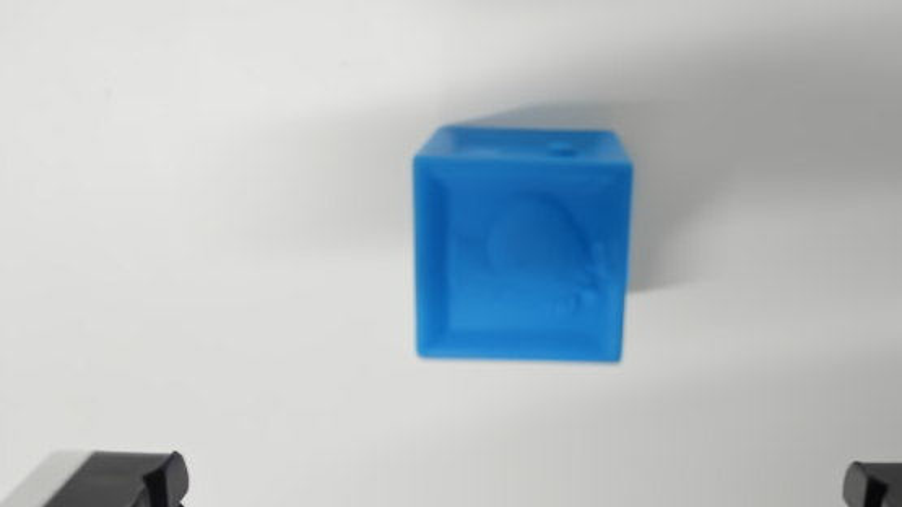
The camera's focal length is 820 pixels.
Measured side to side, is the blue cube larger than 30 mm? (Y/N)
Y
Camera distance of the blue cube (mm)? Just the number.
200
